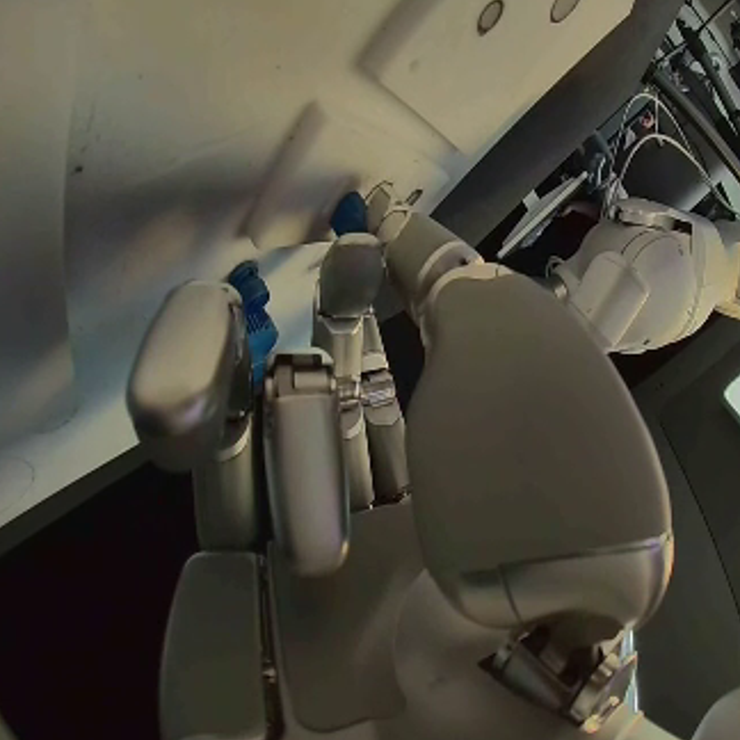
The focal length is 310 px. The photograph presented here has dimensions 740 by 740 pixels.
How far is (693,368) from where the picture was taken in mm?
1718

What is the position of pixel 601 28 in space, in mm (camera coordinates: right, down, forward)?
(137, -167, 103)

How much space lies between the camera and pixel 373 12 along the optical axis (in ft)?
0.195

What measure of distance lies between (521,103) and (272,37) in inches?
6.44

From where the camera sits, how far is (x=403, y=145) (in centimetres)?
11.9

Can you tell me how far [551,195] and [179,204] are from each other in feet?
5.128

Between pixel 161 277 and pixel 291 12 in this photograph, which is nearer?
pixel 291 12

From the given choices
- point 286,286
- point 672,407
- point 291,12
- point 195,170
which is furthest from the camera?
point 672,407

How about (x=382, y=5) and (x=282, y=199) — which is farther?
(x=282, y=199)

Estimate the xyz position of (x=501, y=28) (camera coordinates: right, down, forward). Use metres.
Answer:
(0.044, -0.098, 0.075)

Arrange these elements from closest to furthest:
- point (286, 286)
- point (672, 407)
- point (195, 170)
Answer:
point (195, 170)
point (286, 286)
point (672, 407)

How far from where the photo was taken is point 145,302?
9.6cm

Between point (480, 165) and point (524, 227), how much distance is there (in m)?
1.430

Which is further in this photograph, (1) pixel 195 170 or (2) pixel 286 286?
(2) pixel 286 286

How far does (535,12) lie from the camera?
0.237ft

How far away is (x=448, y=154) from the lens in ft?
0.509

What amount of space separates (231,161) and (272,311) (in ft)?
0.362

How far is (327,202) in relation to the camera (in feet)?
0.376

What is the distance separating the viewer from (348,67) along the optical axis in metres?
0.072

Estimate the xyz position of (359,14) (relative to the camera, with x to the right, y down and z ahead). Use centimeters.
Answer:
(-0.6, -7.3, 5.8)

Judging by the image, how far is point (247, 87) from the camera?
6.1cm

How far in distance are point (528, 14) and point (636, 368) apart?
3.357 metres

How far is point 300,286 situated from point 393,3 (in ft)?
0.453
